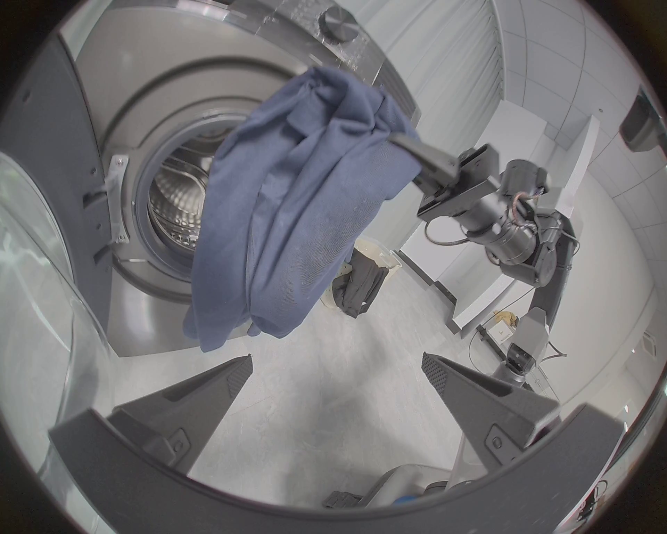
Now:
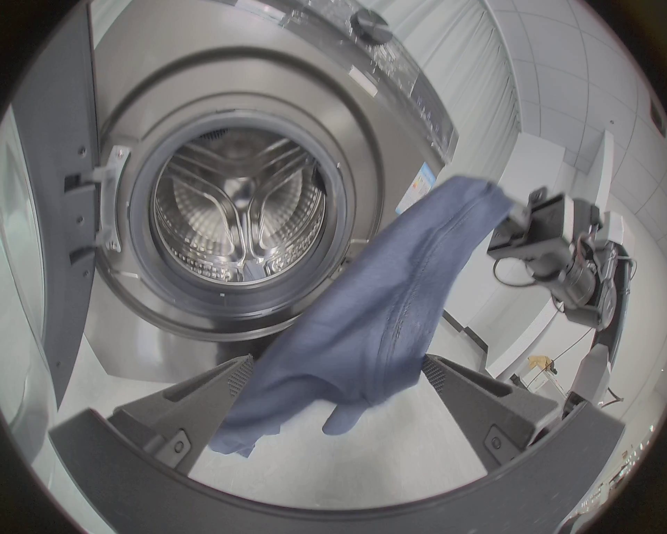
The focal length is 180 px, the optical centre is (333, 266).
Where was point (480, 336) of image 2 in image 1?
[450, 290]
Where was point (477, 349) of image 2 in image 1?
[447, 301]
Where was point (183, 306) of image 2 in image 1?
[186, 278]
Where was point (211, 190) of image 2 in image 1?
[190, 168]
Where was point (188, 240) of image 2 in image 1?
[172, 218]
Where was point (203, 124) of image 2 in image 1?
[193, 130]
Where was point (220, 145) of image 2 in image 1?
hidden
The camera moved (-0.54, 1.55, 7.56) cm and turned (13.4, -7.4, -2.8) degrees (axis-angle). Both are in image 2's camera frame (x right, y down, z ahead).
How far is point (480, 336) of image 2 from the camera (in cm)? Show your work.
Same point in image 1: (450, 290)
Lens distortion: too large to triangulate
Depth by eye ≈ 184.8 cm
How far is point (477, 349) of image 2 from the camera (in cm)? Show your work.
Same point in image 1: (447, 301)
Lens distortion: too large to triangulate
Depth by eye ≈ 173.6 cm
